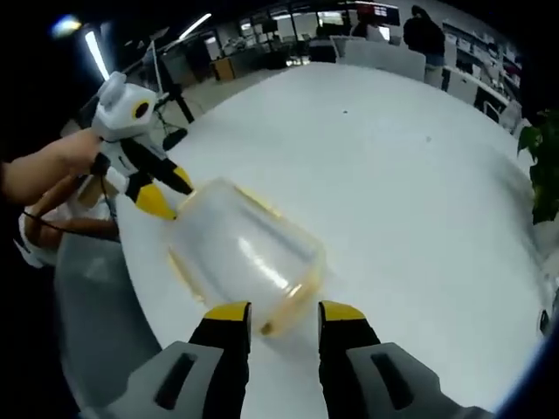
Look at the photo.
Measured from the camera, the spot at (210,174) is 0.351 m away.
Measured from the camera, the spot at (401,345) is 0.134 m away.
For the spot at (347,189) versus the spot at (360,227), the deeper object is the spot at (347,189).
